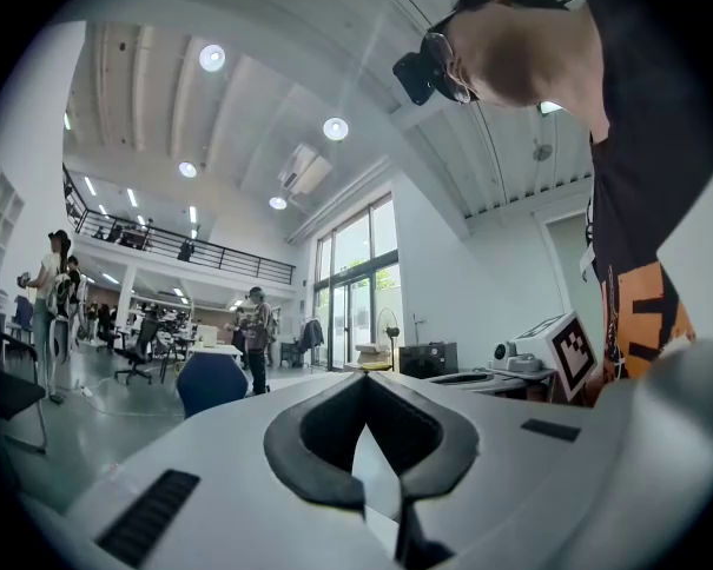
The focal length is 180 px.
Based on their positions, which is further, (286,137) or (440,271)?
(286,137)

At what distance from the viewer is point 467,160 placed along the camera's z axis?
4.798 ft

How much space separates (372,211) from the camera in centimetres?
458.9

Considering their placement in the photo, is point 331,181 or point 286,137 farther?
point 331,181

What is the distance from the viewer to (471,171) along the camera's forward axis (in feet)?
5.173

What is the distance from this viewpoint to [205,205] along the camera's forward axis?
4842 mm

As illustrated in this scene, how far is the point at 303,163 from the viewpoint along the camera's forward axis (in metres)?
3.991

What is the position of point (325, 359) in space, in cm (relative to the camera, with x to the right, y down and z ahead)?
(-90.6, 219.1, 496.7)

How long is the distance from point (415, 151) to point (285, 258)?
6.320 metres

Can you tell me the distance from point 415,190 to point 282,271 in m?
5.339

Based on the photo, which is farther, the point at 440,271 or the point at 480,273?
the point at 440,271

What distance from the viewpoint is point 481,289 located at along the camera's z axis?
2.172 metres

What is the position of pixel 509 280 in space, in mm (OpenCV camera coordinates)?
(2008, -51, 1888)

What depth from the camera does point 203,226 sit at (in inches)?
194.64

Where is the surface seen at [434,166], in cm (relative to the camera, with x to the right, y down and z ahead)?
(77.6, -120.4, 150.7)

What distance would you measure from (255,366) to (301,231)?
4974 mm

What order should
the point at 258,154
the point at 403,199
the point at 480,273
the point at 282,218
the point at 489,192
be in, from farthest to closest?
the point at 282,218 > the point at 258,154 > the point at 403,199 > the point at 480,273 > the point at 489,192

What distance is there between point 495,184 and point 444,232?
1150 millimetres

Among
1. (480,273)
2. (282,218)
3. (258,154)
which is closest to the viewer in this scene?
(480,273)

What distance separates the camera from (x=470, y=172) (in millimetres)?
1595

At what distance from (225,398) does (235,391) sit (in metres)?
0.078

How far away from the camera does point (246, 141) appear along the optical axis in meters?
3.859

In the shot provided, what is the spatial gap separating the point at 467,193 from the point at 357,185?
3.101 meters
